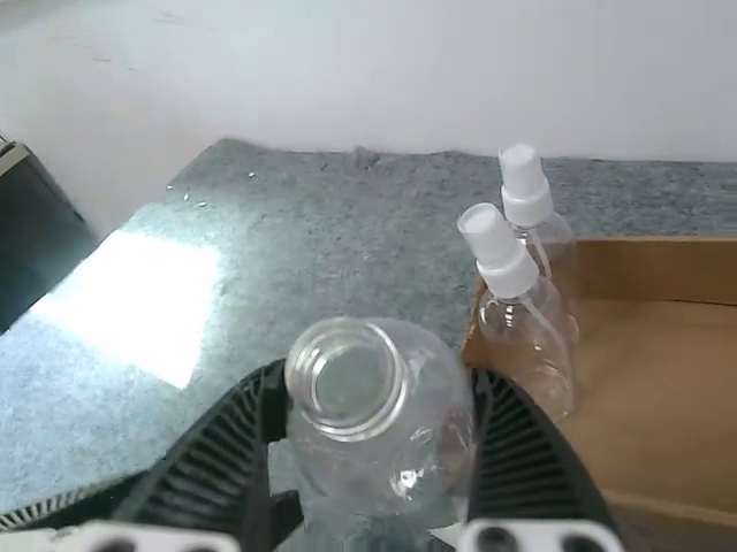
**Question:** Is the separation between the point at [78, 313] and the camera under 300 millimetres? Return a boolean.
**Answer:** False

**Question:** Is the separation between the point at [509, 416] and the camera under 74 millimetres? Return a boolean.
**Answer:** False

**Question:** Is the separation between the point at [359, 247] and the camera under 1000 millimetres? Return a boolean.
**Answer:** True

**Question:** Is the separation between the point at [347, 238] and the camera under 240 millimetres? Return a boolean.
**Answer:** False

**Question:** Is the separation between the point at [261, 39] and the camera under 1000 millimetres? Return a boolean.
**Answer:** True

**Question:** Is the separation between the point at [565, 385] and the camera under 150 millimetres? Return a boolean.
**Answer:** False

